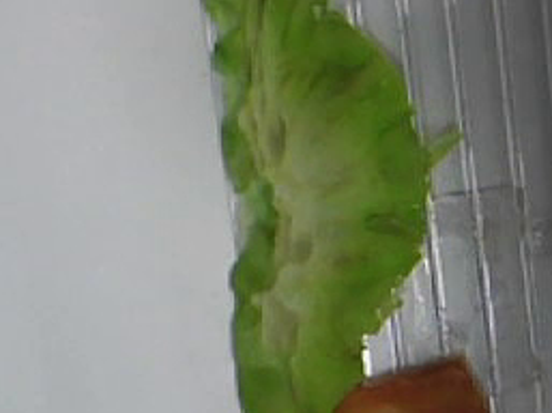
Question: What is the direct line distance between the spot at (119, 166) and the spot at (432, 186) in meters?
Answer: Looks like 0.078 m.

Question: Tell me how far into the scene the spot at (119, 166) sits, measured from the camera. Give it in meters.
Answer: Depth: 0.264 m.

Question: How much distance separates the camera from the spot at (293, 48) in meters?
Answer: Roughly 0.236 m.

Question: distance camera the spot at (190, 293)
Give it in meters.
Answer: Roughly 0.270 m from the viewpoint.

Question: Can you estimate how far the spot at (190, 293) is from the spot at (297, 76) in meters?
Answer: It comes to 0.067 m.

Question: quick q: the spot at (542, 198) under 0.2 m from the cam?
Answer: no

